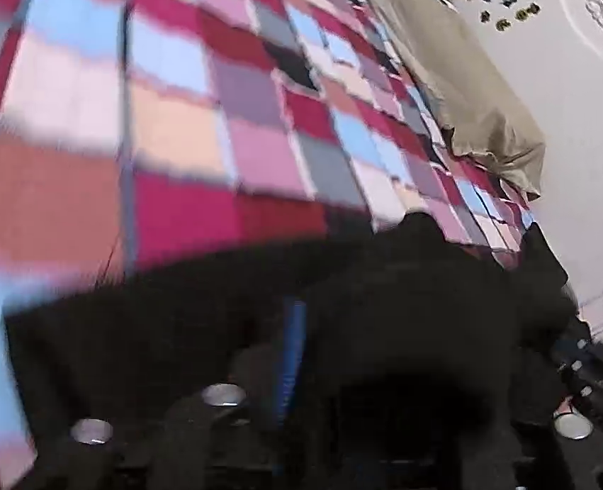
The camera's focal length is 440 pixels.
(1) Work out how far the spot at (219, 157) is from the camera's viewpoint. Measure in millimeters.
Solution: 248 mm.
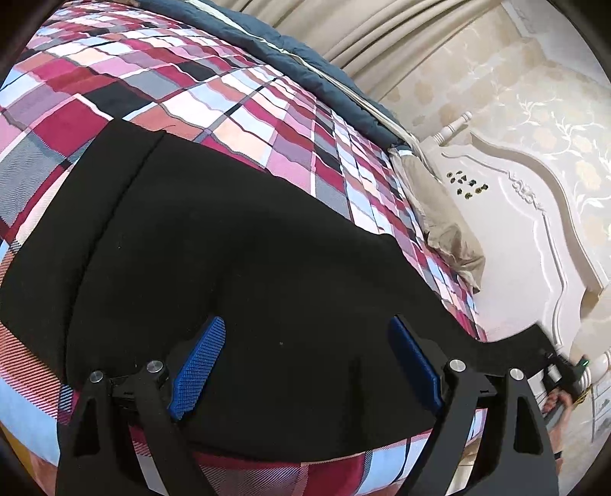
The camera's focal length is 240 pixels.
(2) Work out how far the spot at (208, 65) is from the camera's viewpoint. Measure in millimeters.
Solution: 285 mm.
